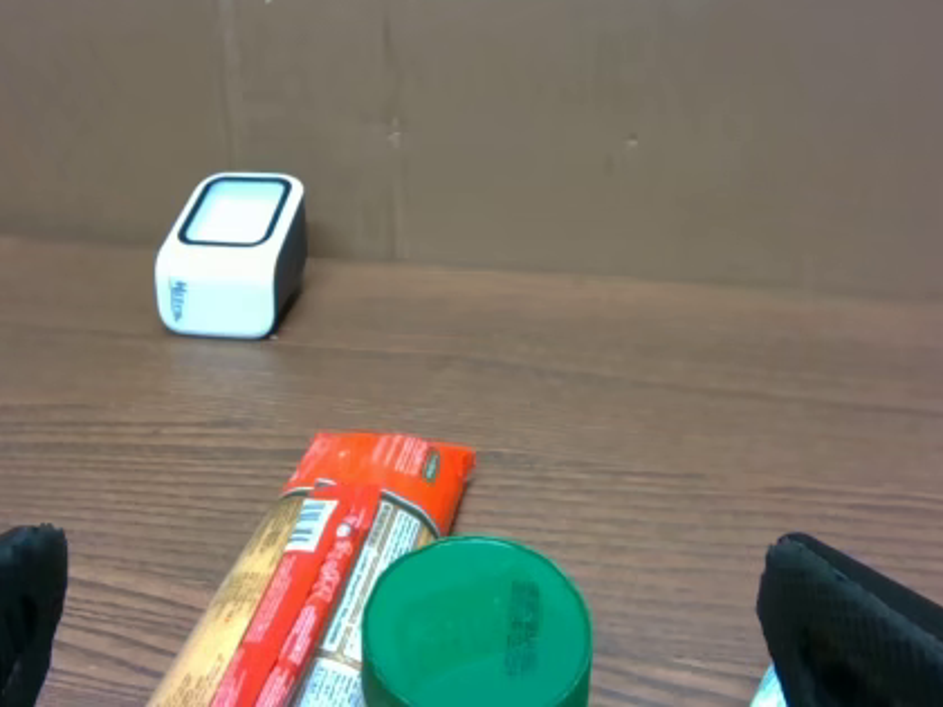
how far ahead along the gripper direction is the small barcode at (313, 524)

The small barcode at (313, 524) is 159 millimeters ahead.

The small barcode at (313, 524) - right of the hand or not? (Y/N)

N

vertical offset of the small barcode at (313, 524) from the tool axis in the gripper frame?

Move the gripper 134 millimeters down.

